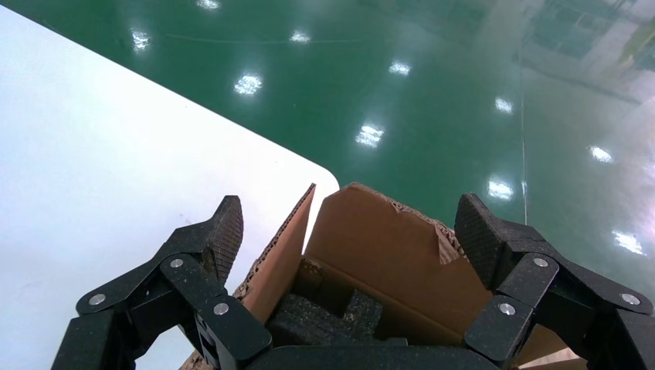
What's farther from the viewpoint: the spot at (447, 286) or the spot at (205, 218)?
Farther: the spot at (205, 218)

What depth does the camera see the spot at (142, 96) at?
Estimated at 22.3 inches.

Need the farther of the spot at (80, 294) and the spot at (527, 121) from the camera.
That would be the spot at (527, 121).

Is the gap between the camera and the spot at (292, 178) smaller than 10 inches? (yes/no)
no

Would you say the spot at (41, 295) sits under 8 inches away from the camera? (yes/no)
no

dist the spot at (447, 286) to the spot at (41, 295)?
Best guess: 17.7 inches.

